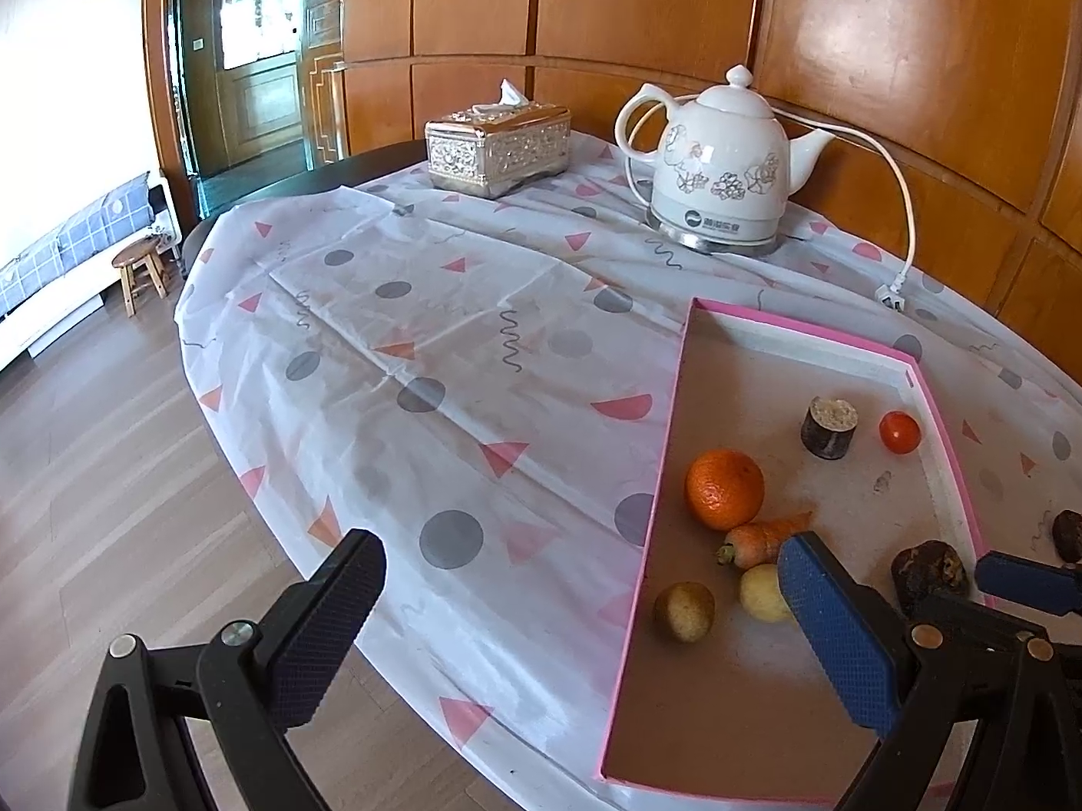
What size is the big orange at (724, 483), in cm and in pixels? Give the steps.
Actual span ≈ 3.8 cm
Endpoints: (724, 449), (724, 531)
Span in pixels = 531 - 449 = 82 px
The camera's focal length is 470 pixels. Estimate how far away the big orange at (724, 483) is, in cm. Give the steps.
Distance from the camera = focal length × actual span / span in pixels = 470 × 3.8 / 82 = 21.8 cm
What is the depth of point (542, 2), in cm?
56.6
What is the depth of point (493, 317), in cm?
34.7
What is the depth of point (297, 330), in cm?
32.1
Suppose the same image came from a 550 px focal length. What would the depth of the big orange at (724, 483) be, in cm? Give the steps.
Distance from the camera = focal length × actual span / span in pixels = 550 × 3.8 / 82 = 25.5 cm
